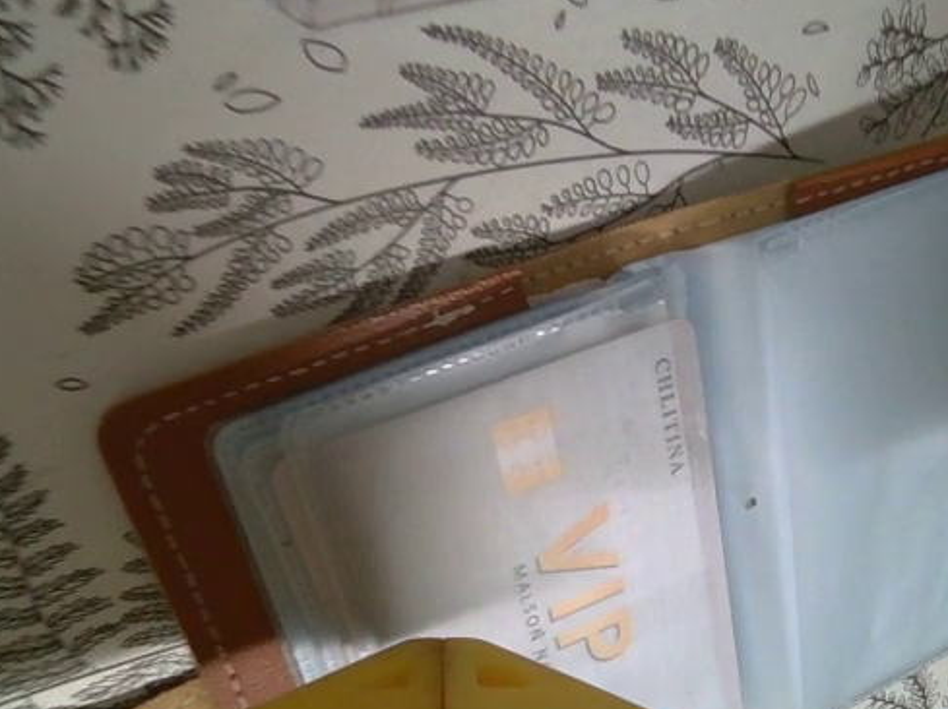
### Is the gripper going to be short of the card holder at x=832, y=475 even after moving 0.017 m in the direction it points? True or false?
True

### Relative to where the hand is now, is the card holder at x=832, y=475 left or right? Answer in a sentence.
Horizontally, the card holder at x=832, y=475 is offset from the gripper to the right.

